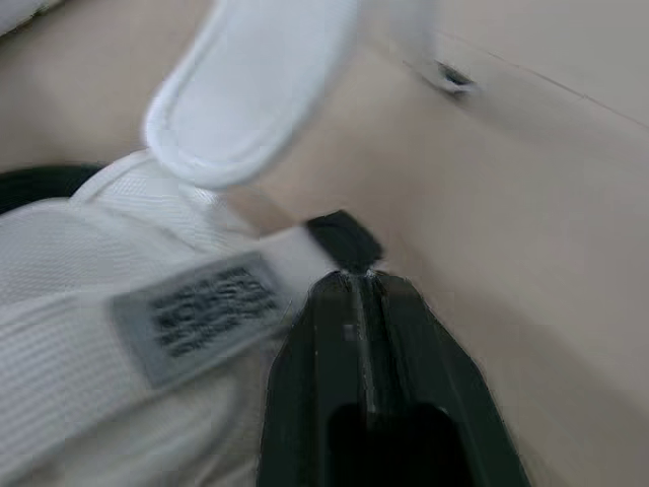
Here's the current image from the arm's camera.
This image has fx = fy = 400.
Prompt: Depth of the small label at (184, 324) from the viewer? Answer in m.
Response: 0.069

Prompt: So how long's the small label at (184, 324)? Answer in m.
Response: 0.031

